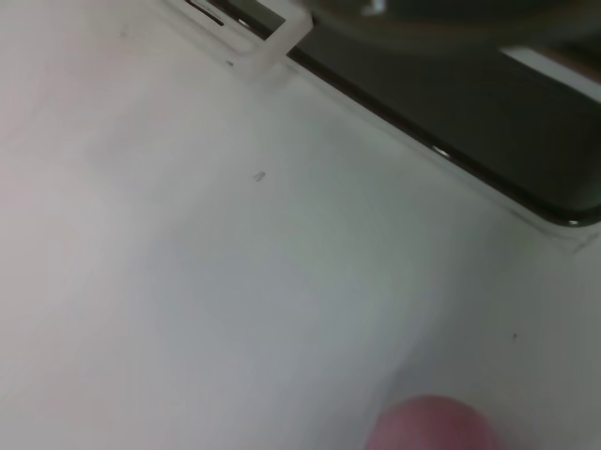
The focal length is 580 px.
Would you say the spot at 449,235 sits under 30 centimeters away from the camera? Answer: Yes.
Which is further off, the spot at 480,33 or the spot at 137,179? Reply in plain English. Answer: Ranking the spot at 480,33 and the spot at 137,179 by depth, the farther comes out as the spot at 137,179.
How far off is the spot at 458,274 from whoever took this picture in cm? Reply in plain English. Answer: The spot at 458,274 has a depth from the camera of 23.3 centimeters.
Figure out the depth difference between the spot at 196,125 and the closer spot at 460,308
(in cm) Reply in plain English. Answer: Seen from the camera, the spot at 196,125 lies further off than the spot at 460,308 by about 5.6 centimeters.
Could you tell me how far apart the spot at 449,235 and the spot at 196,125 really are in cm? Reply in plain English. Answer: The spot at 449,235 and the spot at 196,125 sit about 13.0 centimeters from each other.
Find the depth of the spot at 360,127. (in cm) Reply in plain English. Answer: Along the camera's viewing axis, the spot at 360,127 is 26.2 centimeters out.
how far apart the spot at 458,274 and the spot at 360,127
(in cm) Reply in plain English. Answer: The 3D distance between the spot at 458,274 and the spot at 360,127 comes to 7.8 centimeters.
